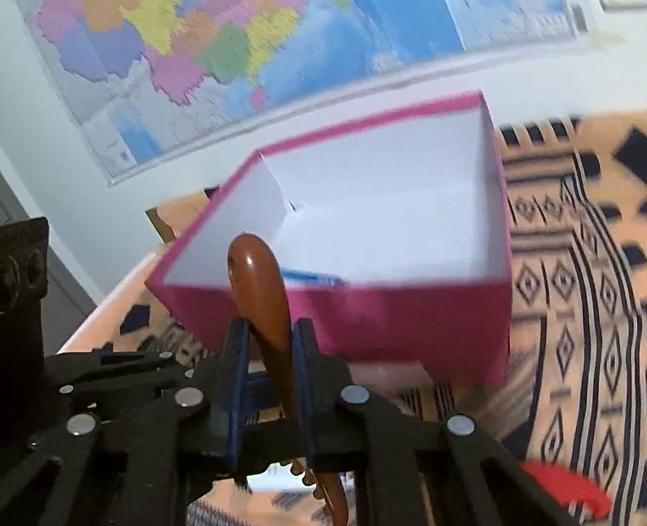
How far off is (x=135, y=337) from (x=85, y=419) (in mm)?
406

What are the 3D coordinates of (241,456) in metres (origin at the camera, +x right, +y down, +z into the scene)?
(-0.024, 0.064, 0.100)

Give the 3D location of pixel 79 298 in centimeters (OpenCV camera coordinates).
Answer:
(-104.4, 17.4, 124.8)

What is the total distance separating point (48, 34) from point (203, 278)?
673 mm

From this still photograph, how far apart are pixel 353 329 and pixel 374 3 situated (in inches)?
12.68

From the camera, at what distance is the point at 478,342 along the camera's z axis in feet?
0.586

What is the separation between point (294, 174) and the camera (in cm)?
44.3

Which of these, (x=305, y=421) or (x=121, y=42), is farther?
(x=121, y=42)

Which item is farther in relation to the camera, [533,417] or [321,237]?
[321,237]

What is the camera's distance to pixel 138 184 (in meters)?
0.667

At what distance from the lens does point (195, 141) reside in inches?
20.64

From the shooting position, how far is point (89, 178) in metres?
0.744

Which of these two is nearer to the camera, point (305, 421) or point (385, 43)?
point (305, 421)

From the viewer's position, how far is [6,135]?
0.811 m

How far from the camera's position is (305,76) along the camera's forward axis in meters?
0.385

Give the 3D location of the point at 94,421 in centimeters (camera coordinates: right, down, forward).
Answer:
(-4.9, 3.7, 6.0)

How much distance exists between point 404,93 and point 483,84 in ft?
0.306

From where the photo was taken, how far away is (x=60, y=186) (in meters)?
0.849

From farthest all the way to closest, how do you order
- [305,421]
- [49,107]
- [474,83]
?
[49,107] → [474,83] → [305,421]

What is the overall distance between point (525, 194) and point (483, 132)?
0.267ft

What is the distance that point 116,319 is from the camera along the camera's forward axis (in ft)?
1.528

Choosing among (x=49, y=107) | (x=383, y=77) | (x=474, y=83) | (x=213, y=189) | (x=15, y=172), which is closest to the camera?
(x=474, y=83)
